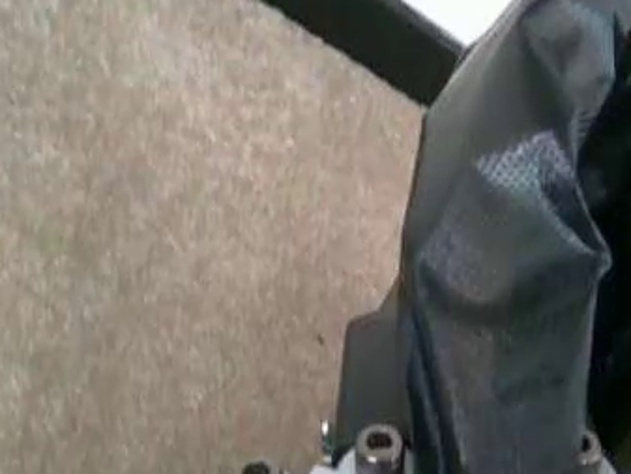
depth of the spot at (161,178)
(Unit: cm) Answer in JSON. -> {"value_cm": 37.4}
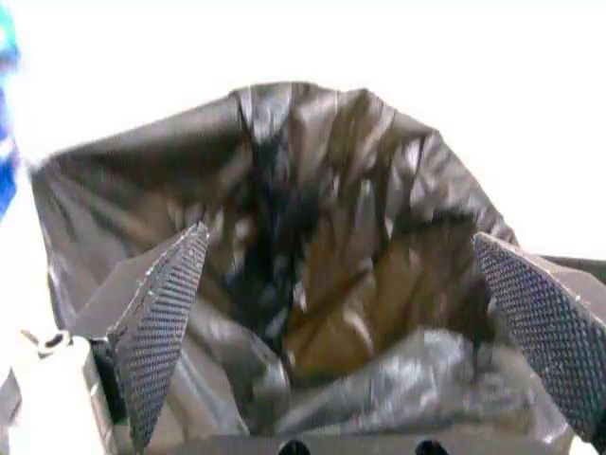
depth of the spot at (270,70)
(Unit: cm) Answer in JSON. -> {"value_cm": 47.0}
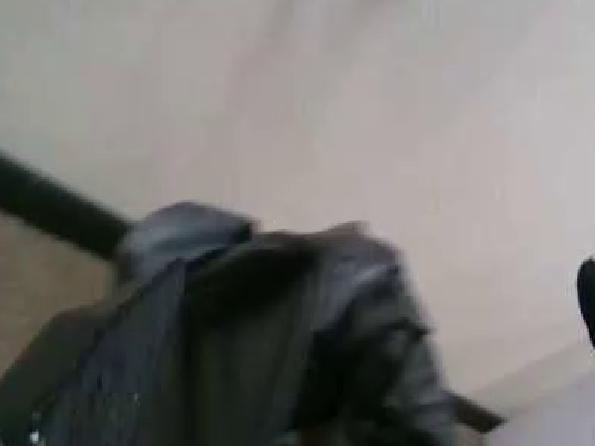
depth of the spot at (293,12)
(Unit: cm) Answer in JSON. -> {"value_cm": 43.3}
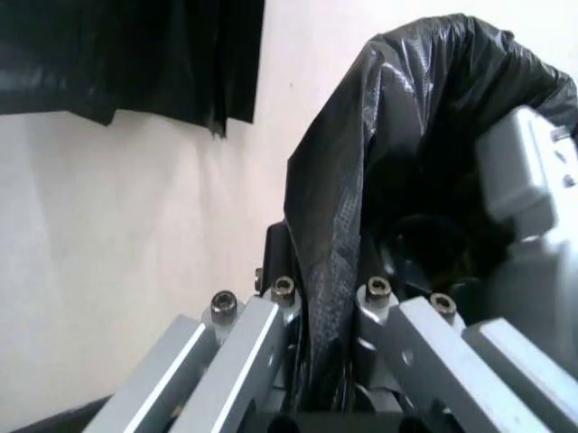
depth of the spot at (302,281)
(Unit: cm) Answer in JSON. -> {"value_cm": 10.2}
